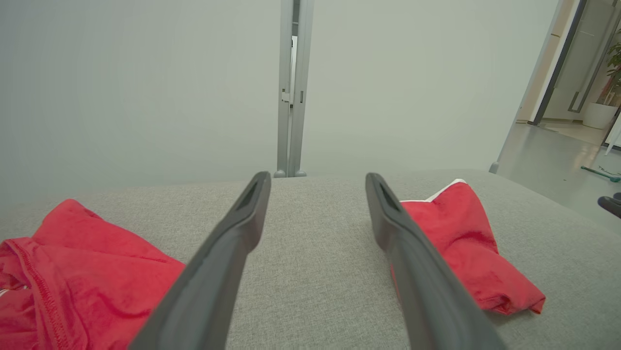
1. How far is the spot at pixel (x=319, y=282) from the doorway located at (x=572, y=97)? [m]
4.725 meters
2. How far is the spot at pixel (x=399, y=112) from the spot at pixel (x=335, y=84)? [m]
0.261 meters
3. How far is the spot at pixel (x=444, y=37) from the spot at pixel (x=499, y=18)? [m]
0.237 meters
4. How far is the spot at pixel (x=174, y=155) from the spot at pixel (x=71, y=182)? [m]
0.290 meters
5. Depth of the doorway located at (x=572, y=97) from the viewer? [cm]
308.6 centimeters
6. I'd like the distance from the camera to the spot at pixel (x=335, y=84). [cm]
72.1 centimeters
